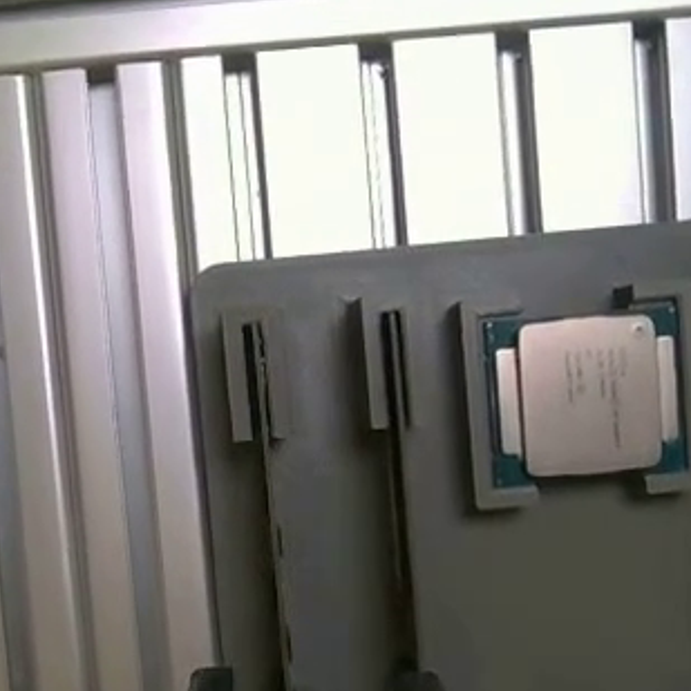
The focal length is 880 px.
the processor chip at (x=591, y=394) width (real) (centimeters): 3.8
